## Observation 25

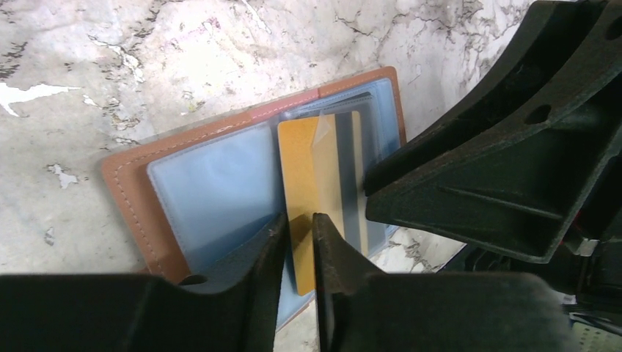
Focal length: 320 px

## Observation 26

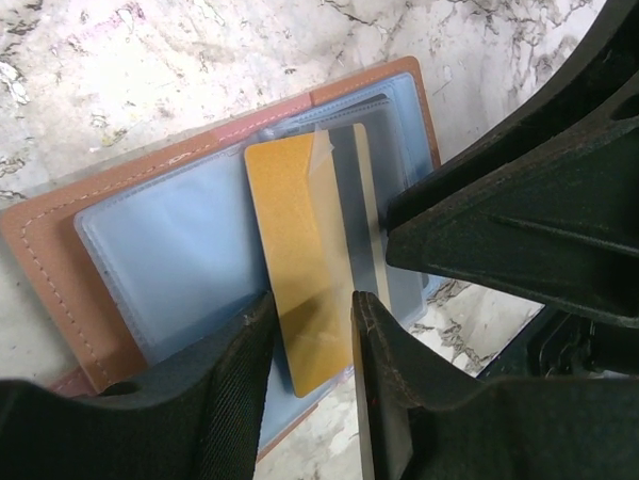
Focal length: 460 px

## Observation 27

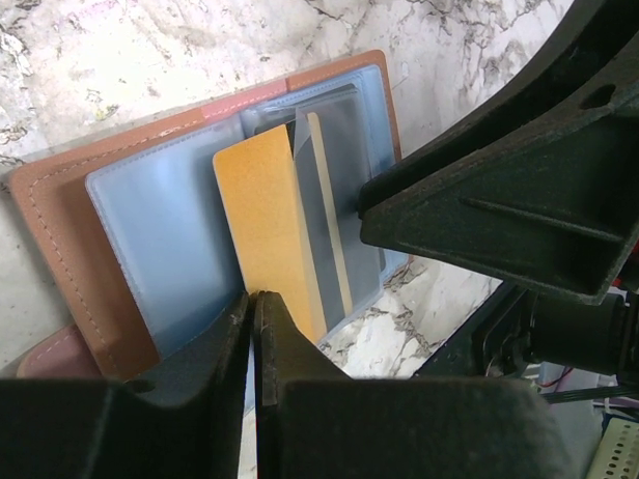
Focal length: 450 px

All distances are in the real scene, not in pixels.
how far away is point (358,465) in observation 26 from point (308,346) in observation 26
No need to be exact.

3 inches.

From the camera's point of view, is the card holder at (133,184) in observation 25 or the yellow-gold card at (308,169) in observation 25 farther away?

The yellow-gold card.

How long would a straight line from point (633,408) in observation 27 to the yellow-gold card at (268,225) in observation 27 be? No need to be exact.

28 inches.

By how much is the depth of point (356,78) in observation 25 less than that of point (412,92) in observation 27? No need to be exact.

2 inches.

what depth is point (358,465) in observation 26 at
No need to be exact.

8 inches.

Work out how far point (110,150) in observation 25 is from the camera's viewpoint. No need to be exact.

4 inches.

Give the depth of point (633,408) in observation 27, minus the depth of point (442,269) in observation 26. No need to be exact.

19 inches.

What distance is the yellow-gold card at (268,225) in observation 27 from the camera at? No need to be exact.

6 inches.

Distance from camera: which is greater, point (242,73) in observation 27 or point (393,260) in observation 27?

Point (393,260) in observation 27.

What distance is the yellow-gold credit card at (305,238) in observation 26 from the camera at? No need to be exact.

6 inches.

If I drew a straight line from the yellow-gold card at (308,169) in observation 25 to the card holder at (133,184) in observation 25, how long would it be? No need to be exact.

3 inches.

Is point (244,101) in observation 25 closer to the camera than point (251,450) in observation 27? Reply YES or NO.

YES.

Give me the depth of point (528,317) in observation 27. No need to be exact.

14 inches.

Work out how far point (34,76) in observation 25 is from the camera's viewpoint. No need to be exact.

4 inches.

